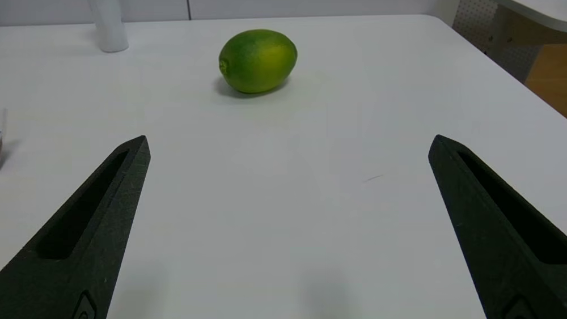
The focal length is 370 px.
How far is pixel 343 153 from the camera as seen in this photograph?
0.327 m

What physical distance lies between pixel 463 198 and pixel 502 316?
0.030 meters

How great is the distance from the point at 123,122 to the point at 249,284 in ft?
0.736

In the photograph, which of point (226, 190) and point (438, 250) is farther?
point (226, 190)

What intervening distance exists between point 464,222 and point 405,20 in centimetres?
56.0

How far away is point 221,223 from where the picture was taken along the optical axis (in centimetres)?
26.0

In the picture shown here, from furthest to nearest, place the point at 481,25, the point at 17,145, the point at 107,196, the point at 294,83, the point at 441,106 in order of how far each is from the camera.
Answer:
the point at 481,25 → the point at 294,83 → the point at 441,106 → the point at 17,145 → the point at 107,196

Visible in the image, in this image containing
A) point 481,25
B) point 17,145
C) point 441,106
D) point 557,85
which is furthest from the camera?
point 557,85

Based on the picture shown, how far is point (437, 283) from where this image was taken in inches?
8.98

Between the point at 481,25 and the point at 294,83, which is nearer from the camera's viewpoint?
the point at 294,83

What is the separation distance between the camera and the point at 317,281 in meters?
0.226

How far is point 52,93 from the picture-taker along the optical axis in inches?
15.84

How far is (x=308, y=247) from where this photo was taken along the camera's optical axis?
247 millimetres

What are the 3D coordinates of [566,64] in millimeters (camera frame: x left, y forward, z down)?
(-1552, 2138, -522)

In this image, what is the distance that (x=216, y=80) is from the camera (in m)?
0.433

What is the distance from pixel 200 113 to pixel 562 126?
352 millimetres

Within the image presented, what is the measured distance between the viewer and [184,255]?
23.8cm

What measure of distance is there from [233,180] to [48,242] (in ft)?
0.727

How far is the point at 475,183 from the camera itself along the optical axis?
0.318ft

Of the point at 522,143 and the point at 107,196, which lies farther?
the point at 522,143

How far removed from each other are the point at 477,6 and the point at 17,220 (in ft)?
4.292

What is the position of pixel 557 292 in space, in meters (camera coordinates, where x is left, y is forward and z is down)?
(-0.049, 0.069, 0.024)

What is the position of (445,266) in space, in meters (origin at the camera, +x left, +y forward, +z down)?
(-0.101, 0.238, 0.068)
